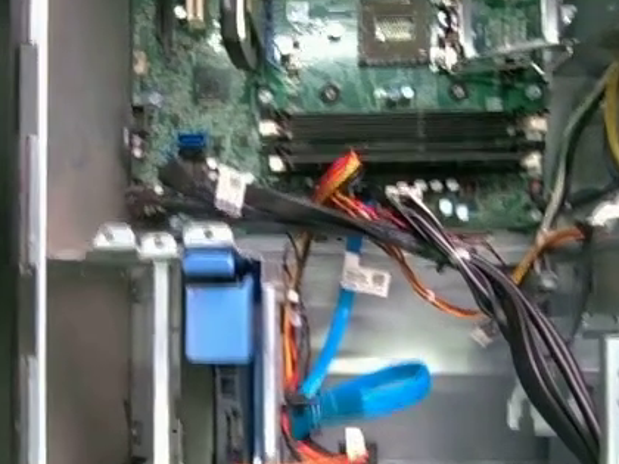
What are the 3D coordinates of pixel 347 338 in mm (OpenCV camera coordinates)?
(23, 65, 356)

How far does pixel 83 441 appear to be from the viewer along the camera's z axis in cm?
27.2

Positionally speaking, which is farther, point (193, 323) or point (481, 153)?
point (481, 153)

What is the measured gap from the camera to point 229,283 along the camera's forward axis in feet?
0.68

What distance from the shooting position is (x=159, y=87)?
355 millimetres

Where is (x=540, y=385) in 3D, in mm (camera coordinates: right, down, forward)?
(92, 61, 230)

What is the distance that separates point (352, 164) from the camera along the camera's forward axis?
0.29 m

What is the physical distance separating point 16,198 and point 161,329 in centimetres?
6.6

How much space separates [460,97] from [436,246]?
0.11 meters

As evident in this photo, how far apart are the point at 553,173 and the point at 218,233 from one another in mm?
227

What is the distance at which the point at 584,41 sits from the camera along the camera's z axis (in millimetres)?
314

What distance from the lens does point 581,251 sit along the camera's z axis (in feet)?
0.89

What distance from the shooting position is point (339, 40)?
0.35m

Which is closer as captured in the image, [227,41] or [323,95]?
[227,41]

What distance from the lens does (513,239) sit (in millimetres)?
346

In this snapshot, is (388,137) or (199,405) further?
(388,137)

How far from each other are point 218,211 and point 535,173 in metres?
0.19

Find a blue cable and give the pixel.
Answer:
[366,389]
